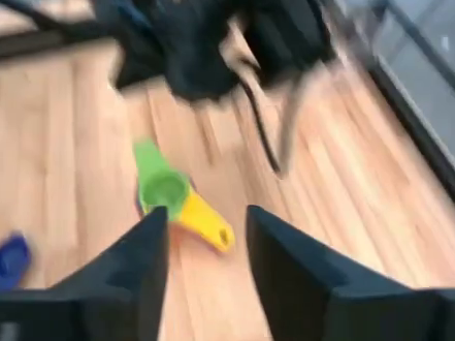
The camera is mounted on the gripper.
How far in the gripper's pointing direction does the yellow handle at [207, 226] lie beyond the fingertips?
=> 26 centimeters.
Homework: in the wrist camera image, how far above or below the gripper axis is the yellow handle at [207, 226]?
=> Down by 16 centimeters.
